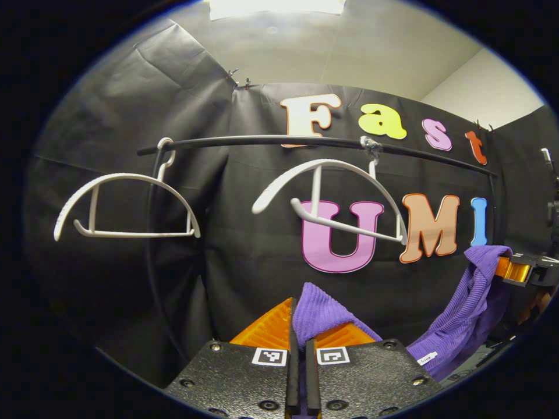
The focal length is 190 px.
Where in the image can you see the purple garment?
(452, 314)

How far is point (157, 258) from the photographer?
0.42 metres

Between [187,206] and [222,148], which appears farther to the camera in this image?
[222,148]

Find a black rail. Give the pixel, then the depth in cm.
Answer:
(277, 141), 26.7 cm

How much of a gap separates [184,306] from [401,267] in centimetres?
79.3

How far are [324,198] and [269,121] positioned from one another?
43.9 cm

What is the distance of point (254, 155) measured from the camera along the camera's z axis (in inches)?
26.49

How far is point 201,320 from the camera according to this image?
1.673ft

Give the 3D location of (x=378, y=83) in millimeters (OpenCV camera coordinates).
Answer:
(981, -1526, 1311)

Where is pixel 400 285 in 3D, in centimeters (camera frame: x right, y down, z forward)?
(45.1, 32.9, 54.0)

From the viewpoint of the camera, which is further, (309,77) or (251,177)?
(309,77)

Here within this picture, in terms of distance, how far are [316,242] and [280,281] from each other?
0.20 metres

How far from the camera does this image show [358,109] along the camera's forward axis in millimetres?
659

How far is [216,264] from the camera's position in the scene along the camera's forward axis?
0.62 metres

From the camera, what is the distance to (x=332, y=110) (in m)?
0.66

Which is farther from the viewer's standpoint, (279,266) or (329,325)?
(279,266)

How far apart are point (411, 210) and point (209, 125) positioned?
0.81 m

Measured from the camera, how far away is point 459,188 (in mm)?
521

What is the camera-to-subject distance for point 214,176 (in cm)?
61.9

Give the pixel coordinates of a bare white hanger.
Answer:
(126,203)
